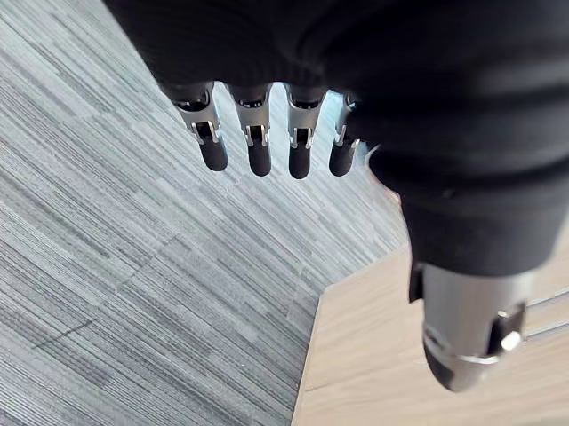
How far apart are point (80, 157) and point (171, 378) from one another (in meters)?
0.651

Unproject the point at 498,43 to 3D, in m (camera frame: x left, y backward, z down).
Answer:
(-0.028, -0.037, -0.024)

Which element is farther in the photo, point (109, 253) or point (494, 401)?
point (109, 253)

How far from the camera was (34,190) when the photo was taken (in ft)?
2.088

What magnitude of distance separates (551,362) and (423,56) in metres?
0.590

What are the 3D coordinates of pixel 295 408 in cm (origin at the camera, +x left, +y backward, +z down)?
(-1.0, -77.4, 54.1)

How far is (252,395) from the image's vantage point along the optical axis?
719 mm

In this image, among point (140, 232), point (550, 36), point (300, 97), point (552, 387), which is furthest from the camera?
point (140, 232)

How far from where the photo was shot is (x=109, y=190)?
0.773m

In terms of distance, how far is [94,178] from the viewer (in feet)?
2.502

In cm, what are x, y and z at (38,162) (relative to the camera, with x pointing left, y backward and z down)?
(64.3, -68.0, -14.7)

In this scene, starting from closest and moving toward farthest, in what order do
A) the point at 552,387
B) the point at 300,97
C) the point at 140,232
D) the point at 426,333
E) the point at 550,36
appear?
the point at 550,36 → the point at 426,333 → the point at 300,97 → the point at 552,387 → the point at 140,232

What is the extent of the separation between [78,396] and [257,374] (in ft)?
1.364

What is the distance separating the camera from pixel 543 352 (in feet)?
1.414

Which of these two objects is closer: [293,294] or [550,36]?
[550,36]

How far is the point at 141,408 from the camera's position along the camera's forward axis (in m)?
0.546

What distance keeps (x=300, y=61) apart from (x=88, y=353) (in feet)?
2.295

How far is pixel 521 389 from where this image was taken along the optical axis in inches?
16.51

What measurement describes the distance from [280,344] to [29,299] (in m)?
0.644

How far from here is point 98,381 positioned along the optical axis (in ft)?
1.722

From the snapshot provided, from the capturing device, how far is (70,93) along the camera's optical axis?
2.896 feet

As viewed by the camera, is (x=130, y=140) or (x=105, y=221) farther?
(x=130, y=140)

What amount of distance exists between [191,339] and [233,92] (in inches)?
28.14
